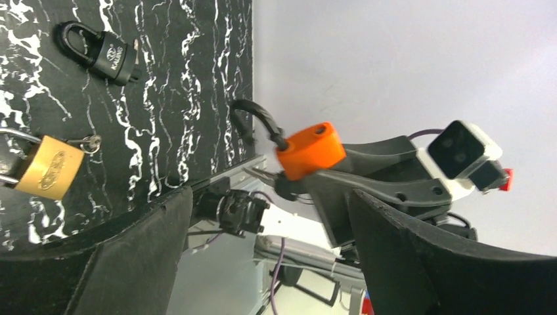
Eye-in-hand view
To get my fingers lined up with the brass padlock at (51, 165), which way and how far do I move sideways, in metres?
Left 0.255 metres.
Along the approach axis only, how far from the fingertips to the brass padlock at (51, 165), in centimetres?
12.1 centimetres.
